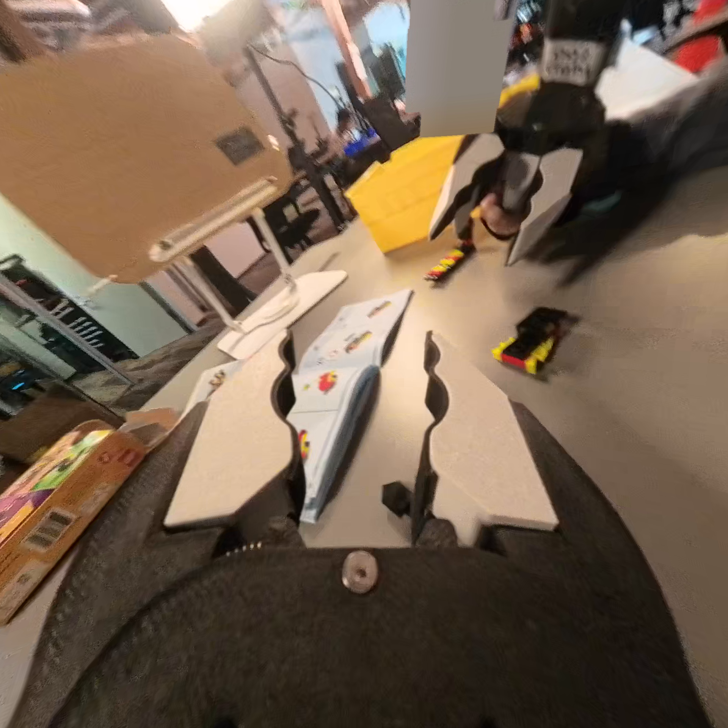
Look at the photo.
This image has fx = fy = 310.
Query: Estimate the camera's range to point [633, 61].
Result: around 27.6 inches
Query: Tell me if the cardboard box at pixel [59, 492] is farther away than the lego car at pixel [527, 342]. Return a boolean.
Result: true
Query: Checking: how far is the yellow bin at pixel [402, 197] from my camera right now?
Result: around 17.0 inches
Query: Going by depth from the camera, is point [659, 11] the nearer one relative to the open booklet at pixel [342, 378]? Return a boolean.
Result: false
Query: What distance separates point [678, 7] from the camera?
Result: around 120.0 inches
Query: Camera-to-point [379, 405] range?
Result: around 9.5 inches
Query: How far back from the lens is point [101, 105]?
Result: around 14.5 inches
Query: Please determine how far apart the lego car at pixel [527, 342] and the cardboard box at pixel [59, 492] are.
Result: around 16.4 inches
